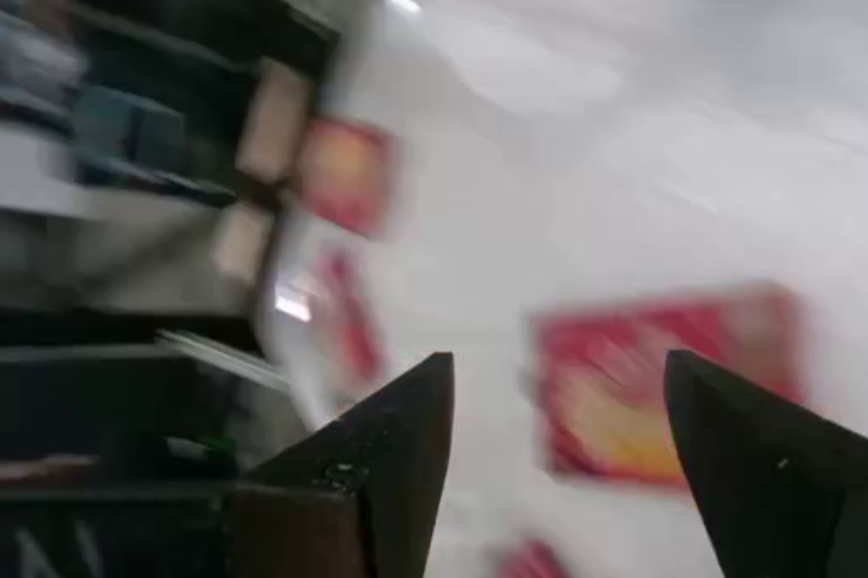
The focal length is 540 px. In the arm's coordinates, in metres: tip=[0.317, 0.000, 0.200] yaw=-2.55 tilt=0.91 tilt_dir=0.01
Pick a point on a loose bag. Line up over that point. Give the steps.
Loose bag: at (612, 391)
Spot straight below the gripper: (853, 348)
Gap right in the picture ≈ -0.120 m
Gap up in the picture ≈ -0.028 m
Picture right, in the arm's axes = (cos(yaw), sin(yaw)) = (cos(-2.55), sin(-2.55)) = (-0.830, -0.558)
Picture up, in the arm's axes = (-sin(yaw), cos(yaw)) = (0.558, -0.830)
Move = gap right * picture right + gap up * picture up = -0.120 * (-0.830, -0.558) + (-0.028) * (0.558, -0.830) = (0.084, 0.090) m
Target = tip + move = (0.317, 0.000) + (0.084, 0.090) = (0.401, 0.090) m
Distance to move = sqrt(0.084^2 + 0.090^2) = 0.123 m
Already lined up (within 0.02 m)? 0.123 >= 0.02, so no
